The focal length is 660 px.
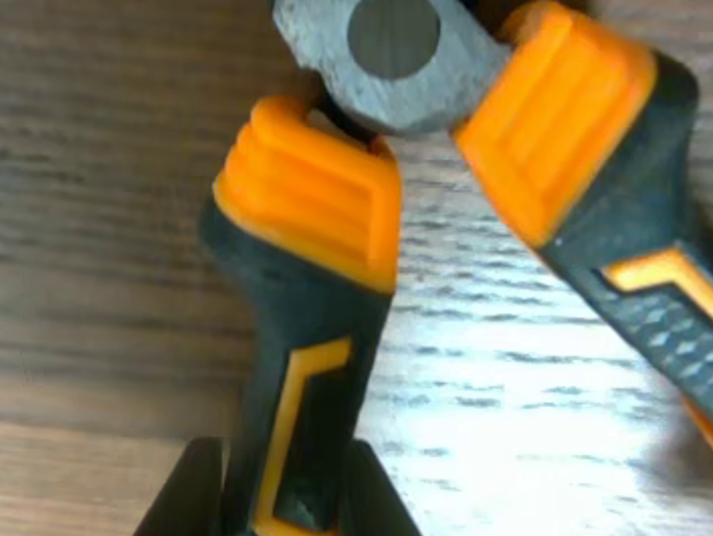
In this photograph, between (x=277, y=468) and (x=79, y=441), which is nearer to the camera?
(x=277, y=468)

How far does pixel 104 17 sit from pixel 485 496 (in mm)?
91

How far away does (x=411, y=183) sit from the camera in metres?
0.084

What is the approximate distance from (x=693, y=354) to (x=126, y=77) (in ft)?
0.237

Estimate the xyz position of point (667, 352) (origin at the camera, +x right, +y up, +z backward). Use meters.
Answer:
(0.034, -0.009, -0.079)

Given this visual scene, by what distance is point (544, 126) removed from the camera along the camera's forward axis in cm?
6.7

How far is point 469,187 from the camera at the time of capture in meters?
0.085

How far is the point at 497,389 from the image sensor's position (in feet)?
0.328

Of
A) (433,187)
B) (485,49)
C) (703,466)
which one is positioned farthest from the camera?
(703,466)

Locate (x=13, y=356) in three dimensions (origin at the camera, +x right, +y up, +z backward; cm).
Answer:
(-5.1, -1.3, -9.3)

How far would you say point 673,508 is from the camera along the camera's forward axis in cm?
11.3

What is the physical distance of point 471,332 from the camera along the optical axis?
0.312ft

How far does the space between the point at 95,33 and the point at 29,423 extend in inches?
2.43

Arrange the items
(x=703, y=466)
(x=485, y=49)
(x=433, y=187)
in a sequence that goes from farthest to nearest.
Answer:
1. (x=703, y=466)
2. (x=433, y=187)
3. (x=485, y=49)

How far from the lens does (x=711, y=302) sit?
0.248 ft

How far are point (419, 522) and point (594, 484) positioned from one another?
1.11 inches

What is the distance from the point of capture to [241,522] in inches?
2.93

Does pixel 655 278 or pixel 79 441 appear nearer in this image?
pixel 655 278

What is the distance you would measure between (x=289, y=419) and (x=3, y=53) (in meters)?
0.055

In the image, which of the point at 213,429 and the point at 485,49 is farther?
the point at 213,429

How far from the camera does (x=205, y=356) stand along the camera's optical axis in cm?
9.4

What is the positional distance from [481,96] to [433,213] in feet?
0.074

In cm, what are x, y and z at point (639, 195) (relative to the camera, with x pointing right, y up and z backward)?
(2.8, 0.7, -6.9)
